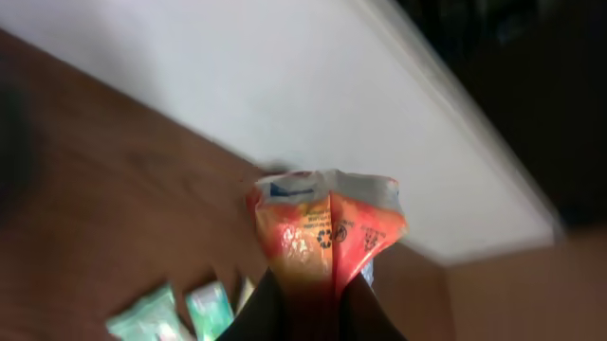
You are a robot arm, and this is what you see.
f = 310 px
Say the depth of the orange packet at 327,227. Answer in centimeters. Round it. Maybe 8 cm.
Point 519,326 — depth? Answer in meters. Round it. Roughly 0.85 m from the viewpoint.
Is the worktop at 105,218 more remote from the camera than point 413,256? no
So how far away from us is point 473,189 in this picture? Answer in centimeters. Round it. Roughly 70 cm.
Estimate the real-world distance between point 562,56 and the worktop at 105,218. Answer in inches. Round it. roughly 30 in
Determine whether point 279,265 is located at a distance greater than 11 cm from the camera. no
